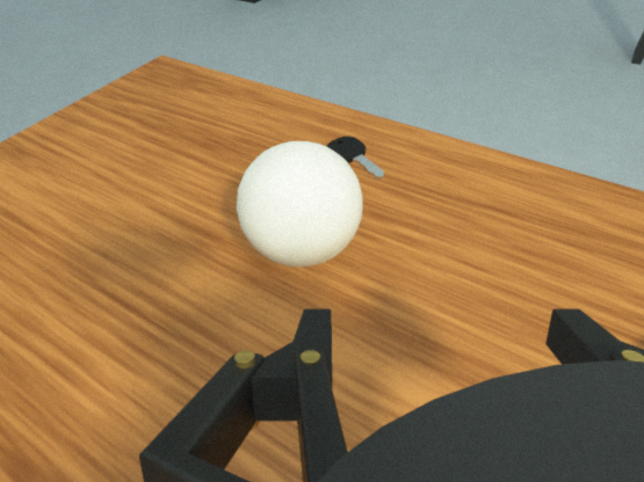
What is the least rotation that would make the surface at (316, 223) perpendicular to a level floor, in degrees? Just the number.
27
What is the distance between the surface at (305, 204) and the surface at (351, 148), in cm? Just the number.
12.7
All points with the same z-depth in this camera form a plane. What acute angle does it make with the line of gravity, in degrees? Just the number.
48
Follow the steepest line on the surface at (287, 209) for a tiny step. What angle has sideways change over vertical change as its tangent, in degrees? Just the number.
40
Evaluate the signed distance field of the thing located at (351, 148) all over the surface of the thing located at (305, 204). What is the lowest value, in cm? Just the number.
4.7
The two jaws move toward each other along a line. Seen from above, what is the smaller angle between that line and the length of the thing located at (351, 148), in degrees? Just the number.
55
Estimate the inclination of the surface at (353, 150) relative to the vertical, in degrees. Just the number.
89
